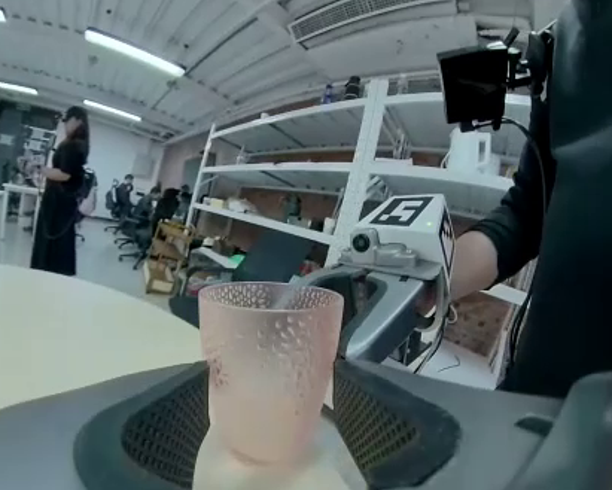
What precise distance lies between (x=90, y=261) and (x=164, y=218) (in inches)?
46.15

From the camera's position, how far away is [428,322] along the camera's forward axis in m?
0.194

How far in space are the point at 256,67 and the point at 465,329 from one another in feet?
11.635

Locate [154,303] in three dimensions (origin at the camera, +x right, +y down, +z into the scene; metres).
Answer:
(-1.446, 0.562, 1.812)

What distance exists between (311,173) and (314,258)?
73.9 centimetres

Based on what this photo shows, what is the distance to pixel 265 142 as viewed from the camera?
2.348 metres

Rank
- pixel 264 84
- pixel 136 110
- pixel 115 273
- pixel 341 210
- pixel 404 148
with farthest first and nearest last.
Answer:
1. pixel 136 110
2. pixel 264 84
3. pixel 115 273
4. pixel 404 148
5. pixel 341 210

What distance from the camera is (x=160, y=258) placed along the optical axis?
2285mm

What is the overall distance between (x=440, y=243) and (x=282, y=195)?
7.799 feet

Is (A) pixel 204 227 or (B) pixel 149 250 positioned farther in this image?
(A) pixel 204 227

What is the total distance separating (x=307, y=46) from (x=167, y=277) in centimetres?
276.7

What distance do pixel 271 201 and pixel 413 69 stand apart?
75.96 inches

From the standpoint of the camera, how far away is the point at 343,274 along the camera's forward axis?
0.217m

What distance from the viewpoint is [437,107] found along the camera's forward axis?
1.093 metres

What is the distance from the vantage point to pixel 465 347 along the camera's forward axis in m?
1.468

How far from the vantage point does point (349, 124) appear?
5.298 ft

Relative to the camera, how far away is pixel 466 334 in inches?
58.29

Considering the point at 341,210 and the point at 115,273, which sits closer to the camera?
the point at 341,210

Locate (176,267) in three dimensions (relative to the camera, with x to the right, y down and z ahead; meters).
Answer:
(-1.528, 0.262, 2.373)

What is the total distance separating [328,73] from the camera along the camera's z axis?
1.977 metres

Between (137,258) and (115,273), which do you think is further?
(137,258)

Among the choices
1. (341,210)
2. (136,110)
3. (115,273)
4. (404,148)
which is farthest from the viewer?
(136,110)

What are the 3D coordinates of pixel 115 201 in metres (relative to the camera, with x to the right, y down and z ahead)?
(-3.887, -0.946, 3.610)
